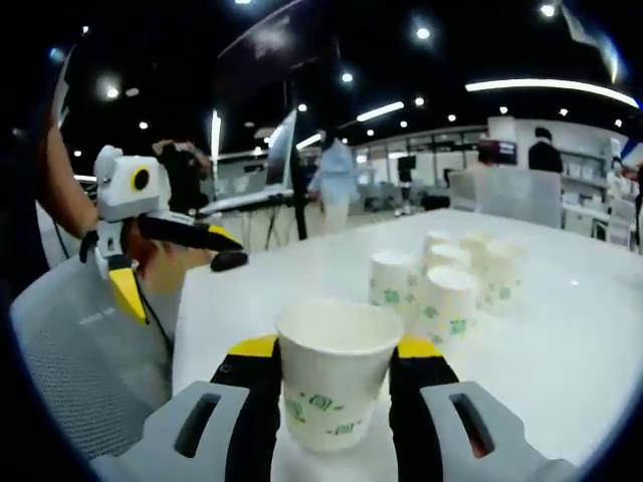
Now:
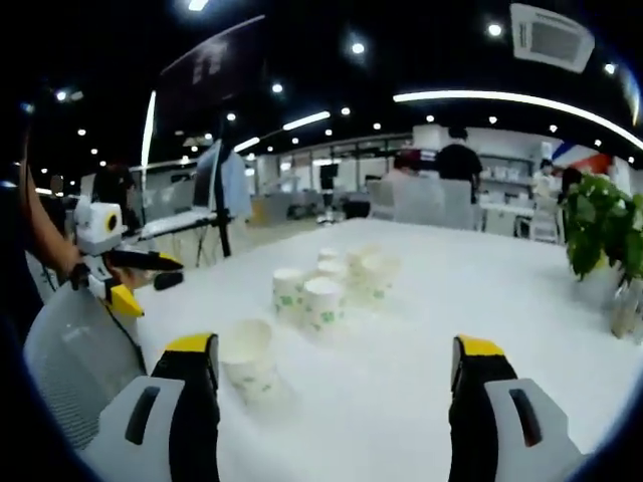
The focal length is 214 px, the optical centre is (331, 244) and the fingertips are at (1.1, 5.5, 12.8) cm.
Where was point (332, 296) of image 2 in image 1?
[467, 294]
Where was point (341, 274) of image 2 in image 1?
[464, 264]
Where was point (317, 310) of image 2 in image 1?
[446, 314]
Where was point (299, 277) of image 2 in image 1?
[411, 264]
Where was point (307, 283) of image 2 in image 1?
[430, 271]
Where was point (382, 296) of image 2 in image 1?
[508, 296]
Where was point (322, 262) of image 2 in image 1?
[435, 246]
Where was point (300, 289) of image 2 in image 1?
[413, 281]
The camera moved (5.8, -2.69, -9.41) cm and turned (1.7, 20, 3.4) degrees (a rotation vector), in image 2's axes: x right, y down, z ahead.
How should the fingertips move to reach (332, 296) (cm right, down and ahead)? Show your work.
Match in image 1: (467, 294)
Lens distortion: too large to triangulate
Depth by eye ≈ 26.9 cm
Right of the camera ≈ 0.1 cm
Down from the camera ≈ 6.8 cm
From the fingertips = (right, down, depth) - fingertips = (0.1, 6.8, 26.9) - (1.1, 5.5, 12.8) = (-1.0, 1.3, 14.1) cm
Between the fingers? no
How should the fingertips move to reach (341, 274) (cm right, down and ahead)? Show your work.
Match in image 1: (464, 264)
Lens distortion: too large to triangulate
Depth by eye ≈ 34.2 cm
Right of the camera = (x - centre x) · depth / focal length = (341 - 331) · 34.2 / 214 = 1.6 cm
Down from the camera = (y - centre y) · depth / focal length = (274 - 244) · 34.2 / 214 = 4.8 cm
From the fingertips = (right, down, depth) - fingertips = (1.6, 4.8, 34.2) - (1.1, 5.5, 12.8) = (0.5, -0.7, 21.4) cm
Between the fingers? no
